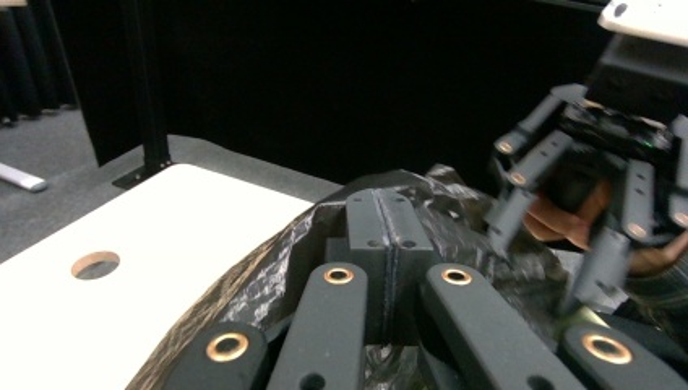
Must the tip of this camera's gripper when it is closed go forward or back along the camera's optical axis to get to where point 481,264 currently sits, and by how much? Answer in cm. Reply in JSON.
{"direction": "forward", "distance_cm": 2.6}

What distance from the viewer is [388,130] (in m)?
1.352

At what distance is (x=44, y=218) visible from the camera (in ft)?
4.551

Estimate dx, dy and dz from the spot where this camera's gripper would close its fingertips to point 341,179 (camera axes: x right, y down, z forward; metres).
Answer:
(-0.021, -0.076, 1.429)

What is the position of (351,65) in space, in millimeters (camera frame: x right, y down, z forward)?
(26, -470, 1279)

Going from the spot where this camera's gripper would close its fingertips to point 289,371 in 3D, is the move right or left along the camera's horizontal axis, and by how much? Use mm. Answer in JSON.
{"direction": "left", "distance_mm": 17}

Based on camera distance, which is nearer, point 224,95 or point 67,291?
point 67,291

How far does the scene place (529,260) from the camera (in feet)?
0.509

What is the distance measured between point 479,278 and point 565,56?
4.057 feet

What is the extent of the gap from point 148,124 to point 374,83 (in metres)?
1.007

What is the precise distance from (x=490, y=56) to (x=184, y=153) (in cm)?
136.6

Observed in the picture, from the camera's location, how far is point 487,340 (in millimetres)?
54

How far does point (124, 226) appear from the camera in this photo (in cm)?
47.4

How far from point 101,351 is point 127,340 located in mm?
22

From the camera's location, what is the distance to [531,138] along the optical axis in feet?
0.650

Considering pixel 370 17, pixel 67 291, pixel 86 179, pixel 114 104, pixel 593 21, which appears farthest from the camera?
pixel 86 179

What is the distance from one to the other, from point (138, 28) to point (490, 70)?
1292 millimetres

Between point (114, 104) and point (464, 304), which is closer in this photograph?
point (464, 304)

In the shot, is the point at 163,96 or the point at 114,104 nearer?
the point at 114,104

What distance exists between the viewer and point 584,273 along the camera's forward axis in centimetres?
14.6

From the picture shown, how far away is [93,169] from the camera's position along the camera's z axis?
1.709 m

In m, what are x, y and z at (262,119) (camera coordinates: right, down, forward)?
(-0.355, -0.328, 1.525)

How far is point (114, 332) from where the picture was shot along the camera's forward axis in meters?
0.348

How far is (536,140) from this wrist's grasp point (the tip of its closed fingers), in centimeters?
13.9

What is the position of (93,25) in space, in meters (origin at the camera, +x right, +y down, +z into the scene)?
(-0.883, -0.598, 1.230)

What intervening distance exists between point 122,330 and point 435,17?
3.774ft

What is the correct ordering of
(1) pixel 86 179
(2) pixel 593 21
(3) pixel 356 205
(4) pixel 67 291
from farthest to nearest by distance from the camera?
(1) pixel 86 179 > (2) pixel 593 21 > (4) pixel 67 291 > (3) pixel 356 205
